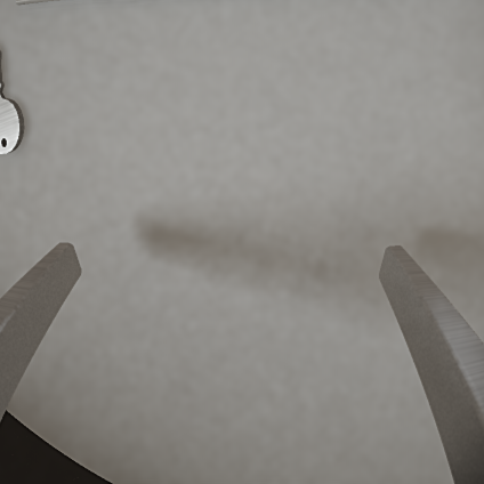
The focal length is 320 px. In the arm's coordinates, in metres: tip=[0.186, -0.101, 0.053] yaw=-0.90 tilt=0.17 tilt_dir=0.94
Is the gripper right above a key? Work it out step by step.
Key: pixel (1, 111)
Spot straight below the gripper: (230, 239)
Gap right in the picture ≈ -0.094 m
Gap up in the picture ≈ 0.053 m
Picture right, in the arm's axes = (cos(yaw), sin(yaw)) = (cos(-0.90), sin(-0.90)) = (0.622, -0.783)
Picture up, in the arm's axes = (-sin(yaw), cos(yaw)) = (0.783, 0.622)
Move = gap right × picture right + gap up × picture up = -0.094 × (0.622, -0.783) + 0.053 × (0.783, 0.622) = (-0.017, 0.107) m
New position = tip + move = (0.186, -0.101) + (-0.017, 0.107) = (0.169, 0.006) m
Distance to move = √((-0.017)² + 0.107²) = 0.108 m
Lined up (within 0.02 m)? 0.108 ≥ 0.02, so no
